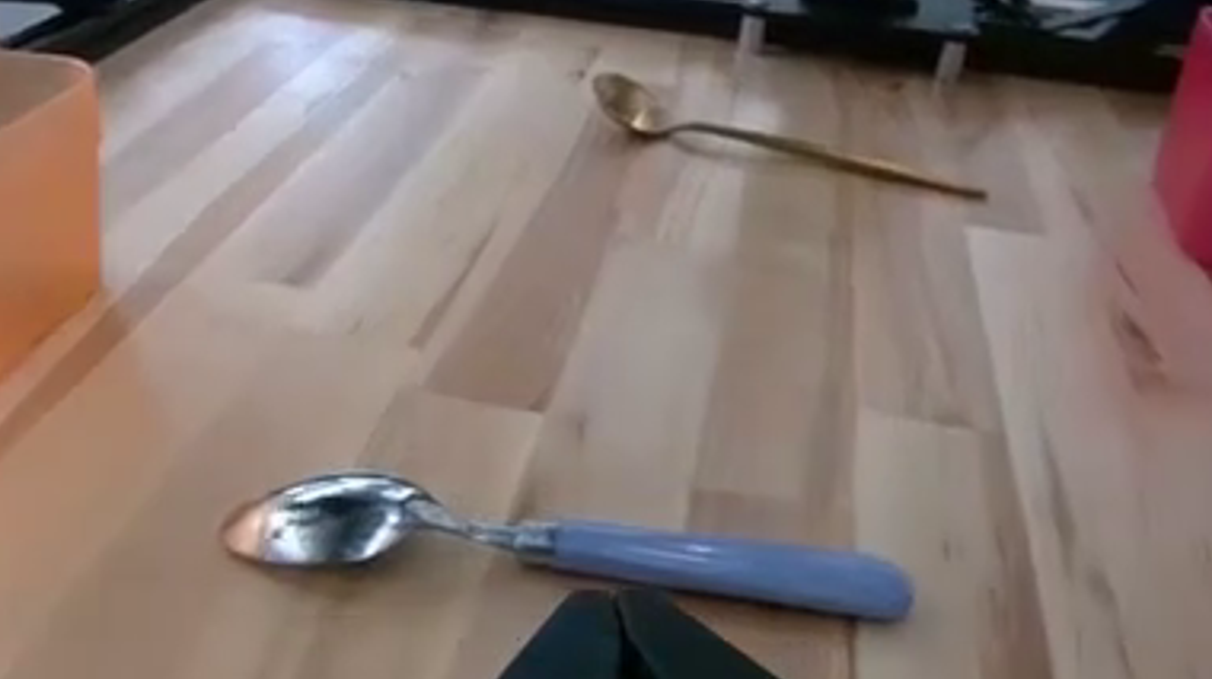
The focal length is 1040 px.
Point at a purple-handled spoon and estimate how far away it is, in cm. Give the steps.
Pixel: (553, 543)
Opposite edges: (242, 512), (902, 574)
Size in the image = √((902 − 242)² + (574 − 512)²) = 663 px
Real size ≈ 16.2 cm
Depth = focal length × real size / size in the image = 1040 × 16.2 / 663 = 25.4 cm
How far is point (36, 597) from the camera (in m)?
0.24
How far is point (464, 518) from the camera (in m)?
0.26
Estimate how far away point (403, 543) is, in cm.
25.4
